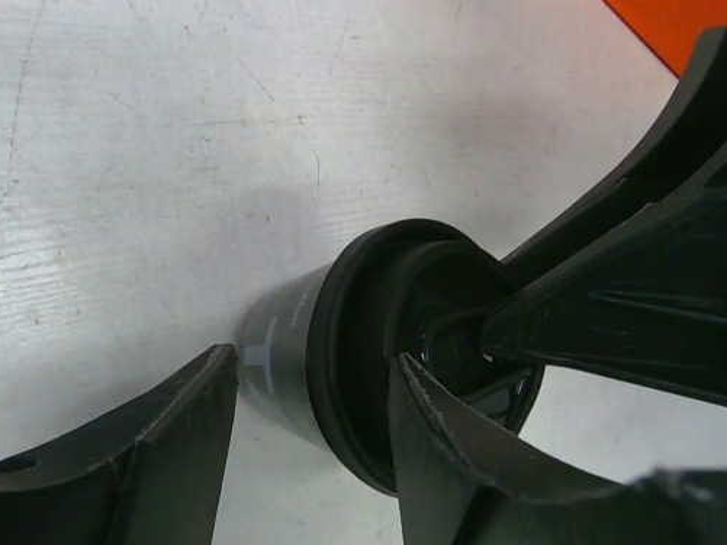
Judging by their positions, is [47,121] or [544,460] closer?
[544,460]

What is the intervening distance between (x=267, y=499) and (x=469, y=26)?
287 mm

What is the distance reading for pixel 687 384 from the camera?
0.17 metres

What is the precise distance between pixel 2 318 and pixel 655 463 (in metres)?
0.41

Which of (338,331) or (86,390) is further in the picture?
(86,390)

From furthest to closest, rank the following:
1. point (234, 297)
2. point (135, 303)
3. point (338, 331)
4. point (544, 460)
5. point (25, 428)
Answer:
point (234, 297)
point (135, 303)
point (25, 428)
point (338, 331)
point (544, 460)

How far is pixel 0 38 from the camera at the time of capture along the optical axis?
0.21 meters

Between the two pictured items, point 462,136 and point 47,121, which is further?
point 462,136

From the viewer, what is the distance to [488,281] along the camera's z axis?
186 millimetres

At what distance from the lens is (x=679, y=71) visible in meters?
0.46

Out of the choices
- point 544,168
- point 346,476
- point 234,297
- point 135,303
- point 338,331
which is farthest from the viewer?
point 544,168

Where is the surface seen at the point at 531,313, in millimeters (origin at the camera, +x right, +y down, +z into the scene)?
(51, 13, 177)

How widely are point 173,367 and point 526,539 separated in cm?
20.8

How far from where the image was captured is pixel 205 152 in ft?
0.82

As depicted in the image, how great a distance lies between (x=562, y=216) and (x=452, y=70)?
0.16 m

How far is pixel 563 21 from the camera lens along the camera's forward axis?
15.68 inches

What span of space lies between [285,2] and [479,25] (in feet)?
0.43

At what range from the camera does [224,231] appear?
25.1 centimetres

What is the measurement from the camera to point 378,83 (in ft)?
1.00

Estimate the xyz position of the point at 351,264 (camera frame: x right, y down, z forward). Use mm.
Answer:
(-4, -2, 168)

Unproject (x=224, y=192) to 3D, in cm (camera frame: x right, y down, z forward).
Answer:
(-6.2, -3.6, 25.3)

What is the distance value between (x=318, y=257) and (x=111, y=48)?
0.13 m

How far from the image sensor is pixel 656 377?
17.0 centimetres
